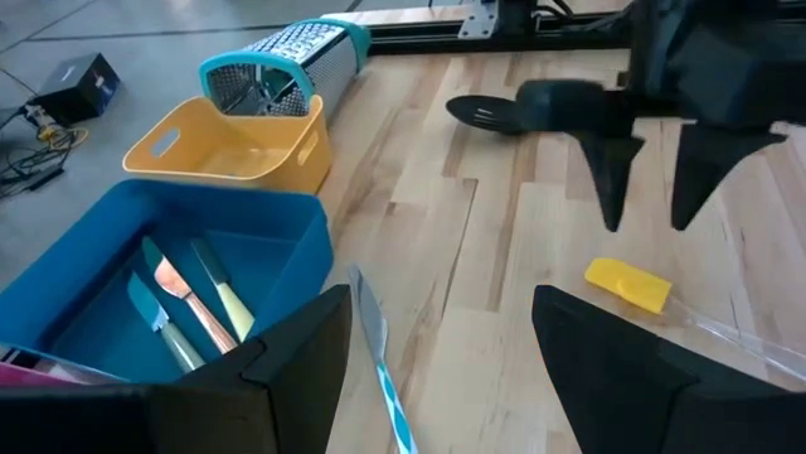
If the gripper stays where it is, which is closer to its fingertips, the yellow handle at pixel <239, 314> or the table knife at pixel <375, 329>? Return JSON.
=> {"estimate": "table knife"}
Which object is closer to the gripper's fingertips in 3D space, the blue tray at pixel <71, 319> or the green-handled knife at pixel <149, 308>? Return JSON.
=> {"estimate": "green-handled knife"}
